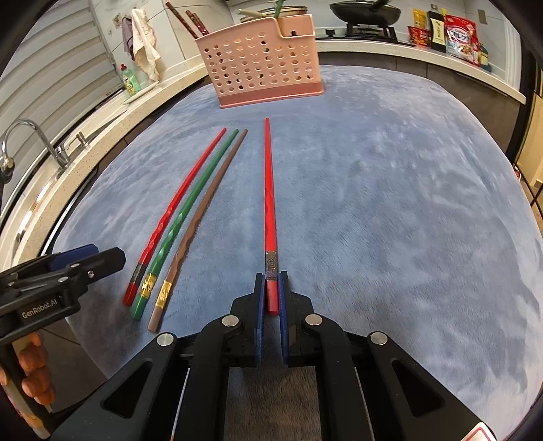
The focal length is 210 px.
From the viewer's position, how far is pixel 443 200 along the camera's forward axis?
0.417 ft

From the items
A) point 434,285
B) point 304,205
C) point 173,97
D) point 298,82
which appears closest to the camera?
point 434,285

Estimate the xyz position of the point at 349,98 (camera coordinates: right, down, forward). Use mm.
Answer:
(113, -191, 254)

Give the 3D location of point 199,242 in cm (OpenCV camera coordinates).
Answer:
(-5.7, 1.1, 15.5)

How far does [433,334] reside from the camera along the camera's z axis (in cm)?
8.2

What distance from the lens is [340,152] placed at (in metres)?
0.182

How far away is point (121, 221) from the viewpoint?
19.7cm

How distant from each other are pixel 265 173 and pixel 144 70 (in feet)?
3.298

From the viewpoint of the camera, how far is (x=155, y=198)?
0.203 m

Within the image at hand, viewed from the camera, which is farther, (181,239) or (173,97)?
(173,97)

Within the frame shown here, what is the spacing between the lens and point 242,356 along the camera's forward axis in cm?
6.1

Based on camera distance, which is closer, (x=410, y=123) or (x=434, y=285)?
(x=434, y=285)

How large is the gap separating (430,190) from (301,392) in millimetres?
172

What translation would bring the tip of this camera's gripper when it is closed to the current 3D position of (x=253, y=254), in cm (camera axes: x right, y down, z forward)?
(-1.4, -1.9, 1.0)

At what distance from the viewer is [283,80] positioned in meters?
0.267

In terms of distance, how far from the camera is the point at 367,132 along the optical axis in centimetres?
19.4

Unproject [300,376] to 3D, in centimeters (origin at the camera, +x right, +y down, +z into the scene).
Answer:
(1.5, 7.8, 9.0)

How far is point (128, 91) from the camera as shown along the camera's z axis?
72.7cm

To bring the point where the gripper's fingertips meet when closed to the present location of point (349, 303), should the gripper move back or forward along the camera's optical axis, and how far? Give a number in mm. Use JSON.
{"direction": "back", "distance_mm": 22}

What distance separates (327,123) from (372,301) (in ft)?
0.647

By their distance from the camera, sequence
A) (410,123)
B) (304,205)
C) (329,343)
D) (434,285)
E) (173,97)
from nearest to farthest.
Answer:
(329,343), (434,285), (304,205), (410,123), (173,97)

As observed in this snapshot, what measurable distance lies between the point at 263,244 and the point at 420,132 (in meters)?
0.219

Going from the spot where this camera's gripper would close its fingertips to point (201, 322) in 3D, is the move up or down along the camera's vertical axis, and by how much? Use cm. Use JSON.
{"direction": "down", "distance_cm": 2.3}

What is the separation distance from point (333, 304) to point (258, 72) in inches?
12.72

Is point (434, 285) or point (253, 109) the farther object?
point (253, 109)

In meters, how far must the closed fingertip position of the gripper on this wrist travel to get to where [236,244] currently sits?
0.041

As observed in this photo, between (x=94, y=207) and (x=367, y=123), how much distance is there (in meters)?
0.404
